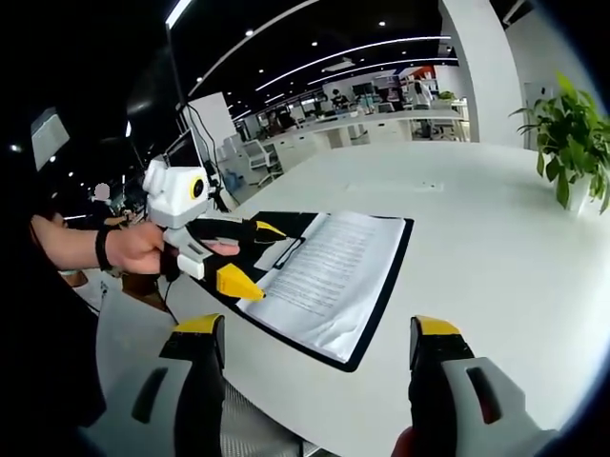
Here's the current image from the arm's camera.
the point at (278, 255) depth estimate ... 41.8 centimeters
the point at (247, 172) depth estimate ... 366.3 centimeters
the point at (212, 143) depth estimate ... 367.9 centimeters
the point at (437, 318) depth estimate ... 20.6 centimeters
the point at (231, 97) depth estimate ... 422.1 centimeters
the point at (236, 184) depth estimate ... 391.3 centimeters
